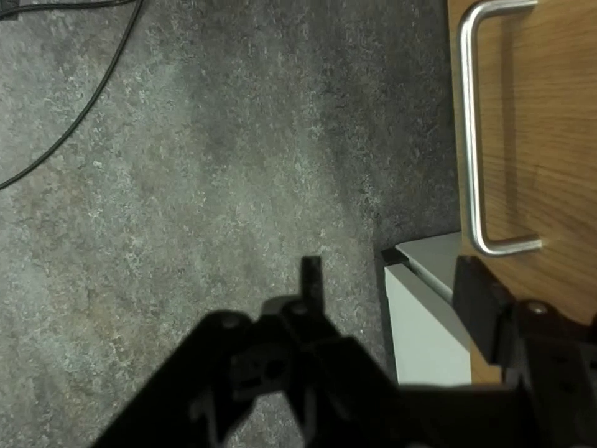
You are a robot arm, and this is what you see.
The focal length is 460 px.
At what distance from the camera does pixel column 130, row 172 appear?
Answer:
~91.6 cm.
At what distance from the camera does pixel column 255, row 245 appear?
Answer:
~97.8 cm.
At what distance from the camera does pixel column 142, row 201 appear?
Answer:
~93.2 cm.
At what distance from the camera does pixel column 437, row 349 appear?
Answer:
~70.4 cm.
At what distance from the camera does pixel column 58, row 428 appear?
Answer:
~104.3 cm.
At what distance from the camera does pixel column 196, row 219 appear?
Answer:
~95.1 cm.
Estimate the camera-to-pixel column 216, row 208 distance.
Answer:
~95.0 cm.
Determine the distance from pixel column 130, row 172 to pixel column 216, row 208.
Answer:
~18.2 cm.
